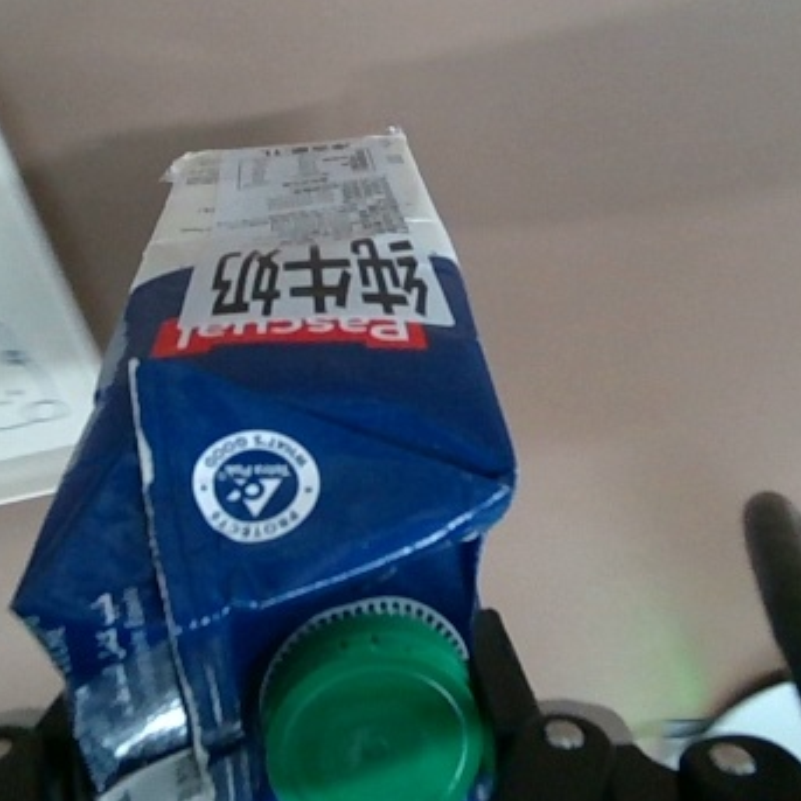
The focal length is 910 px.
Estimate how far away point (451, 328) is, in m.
0.161
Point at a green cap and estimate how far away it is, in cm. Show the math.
Position in the image: (365, 732)
Endpoints: (268, 775), (477, 710)
Size in the image = √((477 − 268)² + (775 − 710)²) = 219 px
Actual size ≈ 3.1 cm
Distance from the camera = focal length × actual size / size in the image = 910 × 3.1 / 219 = 12.9 cm
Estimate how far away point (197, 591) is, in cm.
12.4
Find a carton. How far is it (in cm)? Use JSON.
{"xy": [290, 456], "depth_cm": 13.2}
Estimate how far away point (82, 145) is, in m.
0.386
